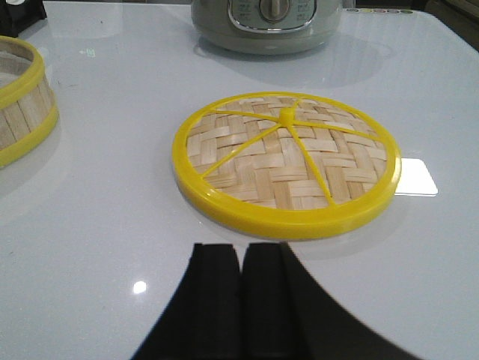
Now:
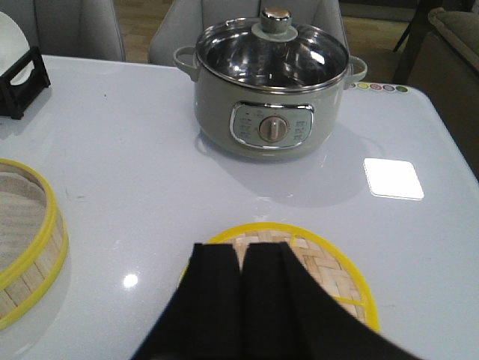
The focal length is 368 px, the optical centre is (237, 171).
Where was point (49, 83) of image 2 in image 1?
[45, 15]
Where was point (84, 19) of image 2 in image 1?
out of view
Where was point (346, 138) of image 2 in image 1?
[353, 44]
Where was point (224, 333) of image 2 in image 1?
on the gripper
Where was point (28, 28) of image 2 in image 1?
out of view
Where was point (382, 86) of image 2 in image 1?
[387, 10]
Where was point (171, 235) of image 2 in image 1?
[170, 110]
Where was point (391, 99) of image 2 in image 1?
[398, 19]
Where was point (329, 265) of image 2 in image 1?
[343, 116]
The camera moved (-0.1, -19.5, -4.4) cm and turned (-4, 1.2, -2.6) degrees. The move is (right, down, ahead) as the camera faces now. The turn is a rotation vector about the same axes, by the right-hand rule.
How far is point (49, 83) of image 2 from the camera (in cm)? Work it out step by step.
Same point in image 1: (45, 15)
Lens distortion: small
Corrected for the turn = (45, 15) rotated by (4, -1.2, 2.6) degrees = (37, -28)
Disparity in y = -28 - 83 = -111 px
Pixels from centre = -28 - 171 = -199 px
Depth = (focal length · move down - pixels from centre · move ahead) / disparity = (368 · (-19.5) - (-199) · (-4.4)) / (-111) = (-7176 - 875.6) / (-111) = -8051.6 / (-111) = 72.5 cm
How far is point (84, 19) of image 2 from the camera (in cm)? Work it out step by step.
Same point in image 1: out of view, so can't triangulate
Depth by eye ≈ 87.2 cm
